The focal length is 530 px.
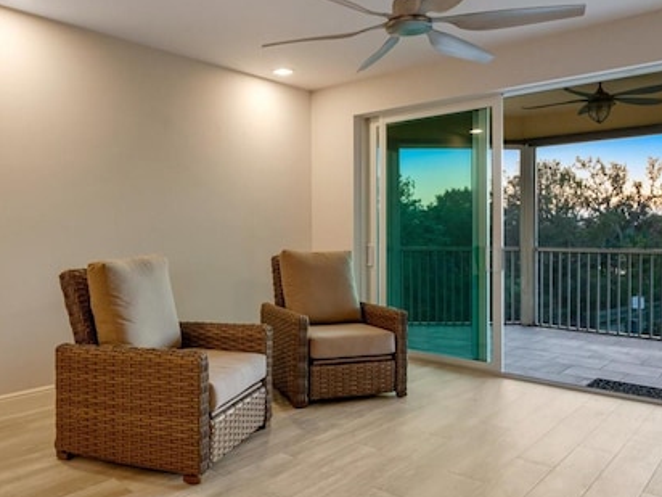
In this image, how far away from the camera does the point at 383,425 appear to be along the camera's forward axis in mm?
3247

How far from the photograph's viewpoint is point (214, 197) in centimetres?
451

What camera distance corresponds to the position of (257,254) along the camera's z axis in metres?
4.91

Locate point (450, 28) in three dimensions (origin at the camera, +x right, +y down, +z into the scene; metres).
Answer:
(0.85, -1.58, 3.83)

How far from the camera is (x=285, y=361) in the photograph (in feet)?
12.2

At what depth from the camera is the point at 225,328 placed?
3.16 m

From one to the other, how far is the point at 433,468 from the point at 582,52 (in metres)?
3.09

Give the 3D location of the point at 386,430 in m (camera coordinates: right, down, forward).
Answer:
(0.32, 1.06, 3.17)

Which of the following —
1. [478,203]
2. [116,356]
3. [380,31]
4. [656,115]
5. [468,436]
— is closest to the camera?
[116,356]

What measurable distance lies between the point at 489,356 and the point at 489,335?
173mm

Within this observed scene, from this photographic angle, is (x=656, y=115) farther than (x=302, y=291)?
Yes

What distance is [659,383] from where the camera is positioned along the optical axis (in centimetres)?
438

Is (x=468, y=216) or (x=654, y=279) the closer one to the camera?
(x=468, y=216)

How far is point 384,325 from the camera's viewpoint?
3.88m

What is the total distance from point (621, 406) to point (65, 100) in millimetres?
4320

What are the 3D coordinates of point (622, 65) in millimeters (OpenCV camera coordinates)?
(1987, -1259, 3768)

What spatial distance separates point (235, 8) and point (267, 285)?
8.25 ft

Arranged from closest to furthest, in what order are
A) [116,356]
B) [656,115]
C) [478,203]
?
[116,356] < [478,203] < [656,115]

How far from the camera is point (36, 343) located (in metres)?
3.41

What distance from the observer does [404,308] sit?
16.5 feet

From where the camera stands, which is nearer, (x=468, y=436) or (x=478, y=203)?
(x=468, y=436)

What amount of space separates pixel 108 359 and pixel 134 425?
343mm

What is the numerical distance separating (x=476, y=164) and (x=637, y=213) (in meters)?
3.06
